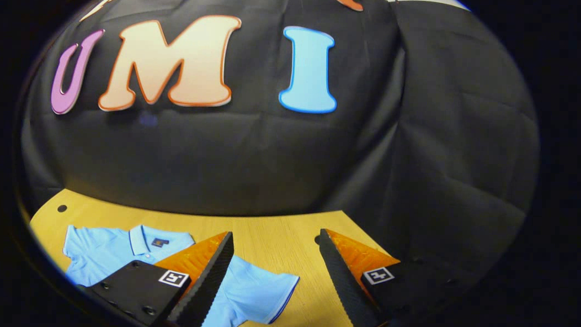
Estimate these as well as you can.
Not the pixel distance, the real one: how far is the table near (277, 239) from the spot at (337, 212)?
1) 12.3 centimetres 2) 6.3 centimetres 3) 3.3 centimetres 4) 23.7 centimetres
4) 23.7 centimetres

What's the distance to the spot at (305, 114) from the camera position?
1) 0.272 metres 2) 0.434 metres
2) 0.434 metres

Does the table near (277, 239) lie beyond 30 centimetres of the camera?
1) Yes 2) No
1) Yes

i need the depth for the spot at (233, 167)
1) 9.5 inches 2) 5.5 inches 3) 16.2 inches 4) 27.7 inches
3) 16.2 inches

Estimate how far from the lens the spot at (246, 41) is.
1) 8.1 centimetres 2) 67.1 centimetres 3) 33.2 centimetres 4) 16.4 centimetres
3) 33.2 centimetres

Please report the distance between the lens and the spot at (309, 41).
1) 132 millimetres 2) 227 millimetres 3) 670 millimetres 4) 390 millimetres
4) 390 millimetres

